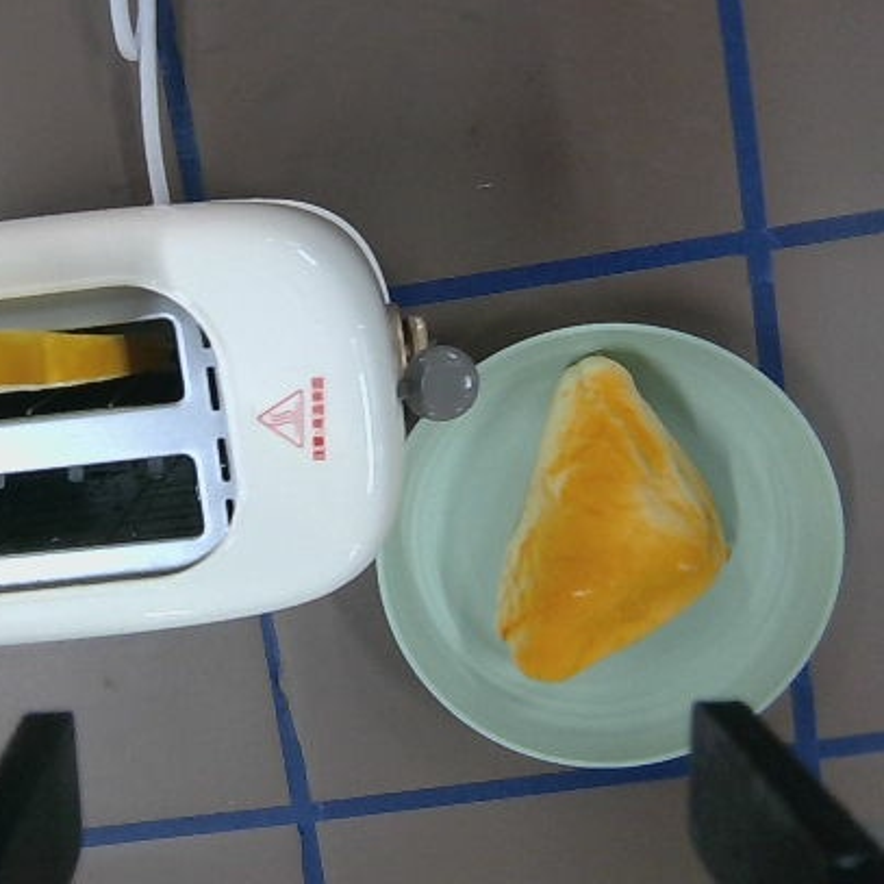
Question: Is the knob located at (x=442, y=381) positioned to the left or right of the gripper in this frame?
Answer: right

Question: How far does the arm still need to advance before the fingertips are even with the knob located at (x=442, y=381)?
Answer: about 16.2 centimeters

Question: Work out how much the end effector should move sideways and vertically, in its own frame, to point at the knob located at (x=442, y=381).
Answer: 3.2 centimeters right, 3.8 centimeters up

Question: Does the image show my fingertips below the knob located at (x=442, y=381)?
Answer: yes

